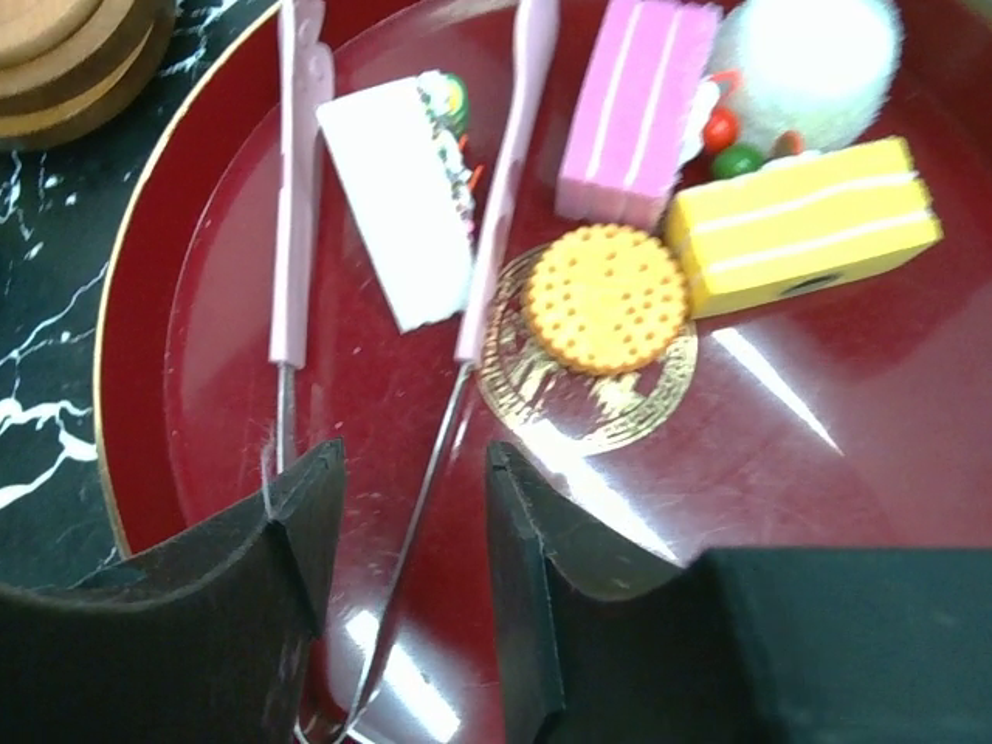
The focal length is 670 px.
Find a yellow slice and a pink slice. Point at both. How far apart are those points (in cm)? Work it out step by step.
Yellow slice: at (802, 225), depth ≈ 18.5 cm
Pink slice: at (636, 109), depth ≈ 19.8 cm
Offset across the image ≈ 5.6 cm
Depth offset = 19.8 - 18.5 = 1.3 cm
Distance = √(offset across the image² + depth offset²) = √(5.6² + 1.3²) = 5.7 cm
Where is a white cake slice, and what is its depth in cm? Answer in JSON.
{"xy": [399, 202], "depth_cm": 19.8}
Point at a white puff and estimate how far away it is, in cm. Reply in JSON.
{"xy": [809, 62], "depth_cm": 19.5}
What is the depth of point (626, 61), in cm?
20.2
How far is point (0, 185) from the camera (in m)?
0.255
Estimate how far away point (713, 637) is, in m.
0.037
